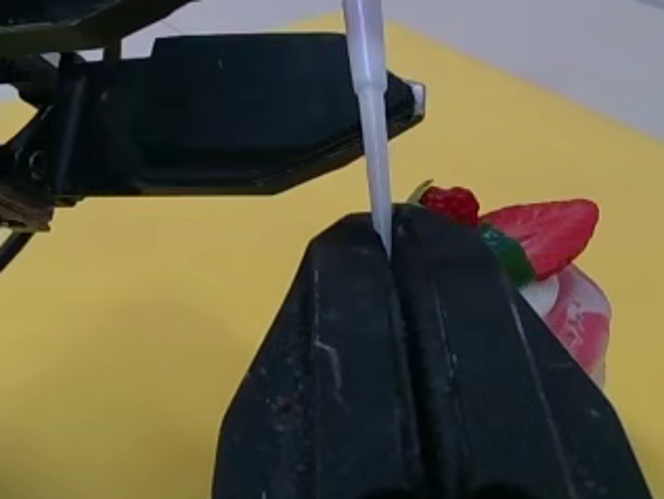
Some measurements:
Depth to the spot at pixel [275, 435], please. I need it in cm.
=> 6.5
distance camera the pink cake at [549, 248]
I need it in cm.
=> 22.7
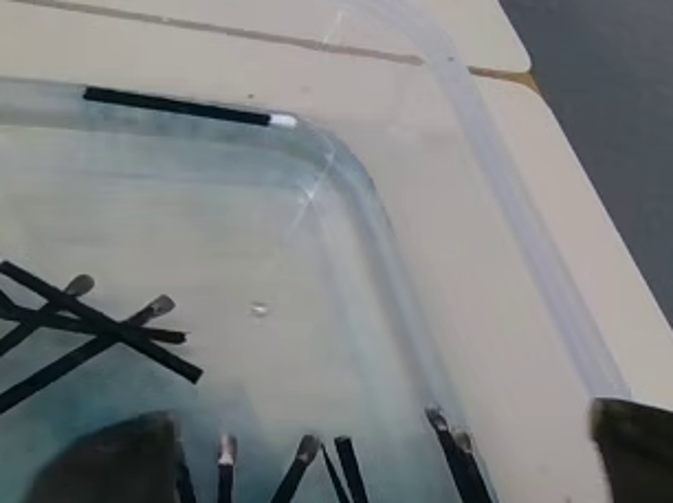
Depth to the spot at pixel [150, 117], please. I need it in cm.
=> 22.9
distance camera the spot at pixel [284, 420]
I need it in cm.
=> 18.5
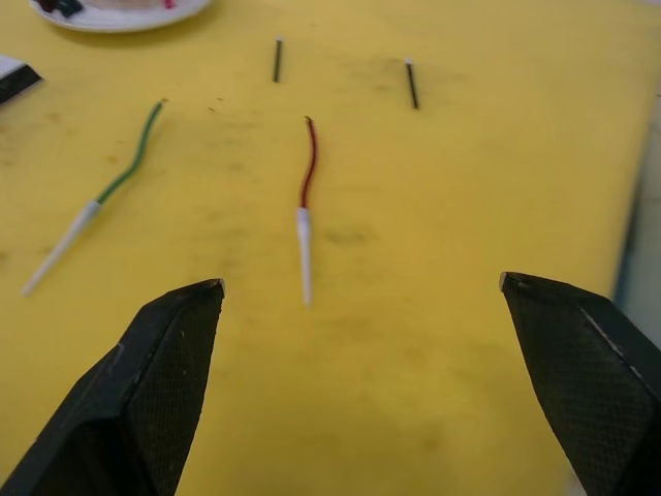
Depth to the dark red candle at [306, 187], please. I need it in cm.
=> 18.4
distance camera the green candle at [108, 187]
I need it in cm.
=> 17.8
